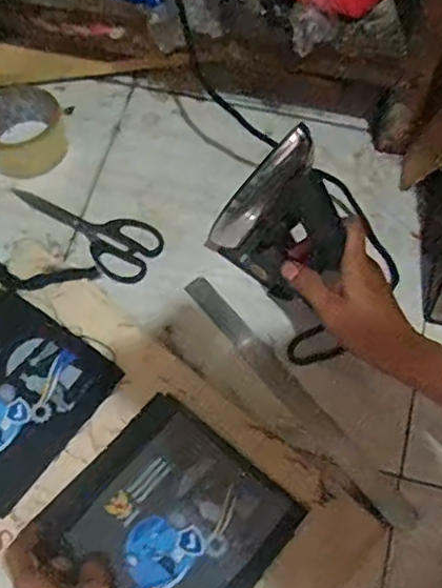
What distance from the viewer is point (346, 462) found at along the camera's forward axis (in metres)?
0.56

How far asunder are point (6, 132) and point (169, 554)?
50.0 cm

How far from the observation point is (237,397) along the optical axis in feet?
1.91

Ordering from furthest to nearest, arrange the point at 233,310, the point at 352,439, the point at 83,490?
the point at 233,310, the point at 352,439, the point at 83,490

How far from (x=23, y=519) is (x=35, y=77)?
50.6 cm

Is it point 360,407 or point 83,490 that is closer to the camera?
point 83,490

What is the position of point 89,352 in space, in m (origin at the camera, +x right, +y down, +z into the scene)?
(-0.129, 0.058, 0.595)

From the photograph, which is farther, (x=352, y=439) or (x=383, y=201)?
(x=383, y=201)

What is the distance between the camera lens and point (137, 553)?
19.80 inches

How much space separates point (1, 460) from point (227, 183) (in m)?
0.38

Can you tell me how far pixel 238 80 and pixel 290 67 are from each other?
61 mm

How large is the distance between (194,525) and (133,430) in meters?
0.10

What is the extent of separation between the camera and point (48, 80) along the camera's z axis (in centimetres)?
73.8

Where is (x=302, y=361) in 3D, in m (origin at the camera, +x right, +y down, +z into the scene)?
(0.081, 0.067, 0.608)

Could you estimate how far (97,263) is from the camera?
0.66m

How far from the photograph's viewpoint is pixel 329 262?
1.803ft

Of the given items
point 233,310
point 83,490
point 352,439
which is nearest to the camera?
point 83,490

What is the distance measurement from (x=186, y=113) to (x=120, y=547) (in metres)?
0.49

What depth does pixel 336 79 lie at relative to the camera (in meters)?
0.65

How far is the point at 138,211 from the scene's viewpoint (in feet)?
2.29

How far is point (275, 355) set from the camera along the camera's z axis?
0.61 meters

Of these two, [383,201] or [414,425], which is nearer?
[414,425]

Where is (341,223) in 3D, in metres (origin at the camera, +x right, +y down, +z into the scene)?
(0.101, -0.059, 0.524)
